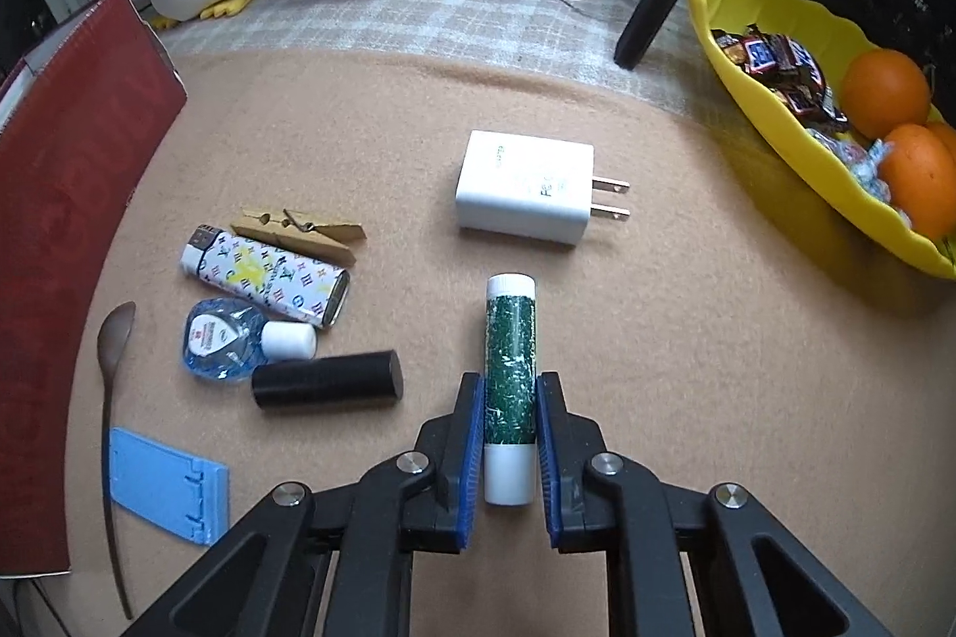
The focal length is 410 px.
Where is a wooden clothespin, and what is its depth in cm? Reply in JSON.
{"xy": [318, 237], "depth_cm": 13.8}
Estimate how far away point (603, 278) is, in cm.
15.1
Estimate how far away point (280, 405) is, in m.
0.117
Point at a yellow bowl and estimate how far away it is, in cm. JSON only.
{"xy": [724, 2], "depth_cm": 18.0}
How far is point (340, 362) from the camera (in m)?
0.121
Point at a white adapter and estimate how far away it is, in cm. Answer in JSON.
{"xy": [520, 183], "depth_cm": 13.7}
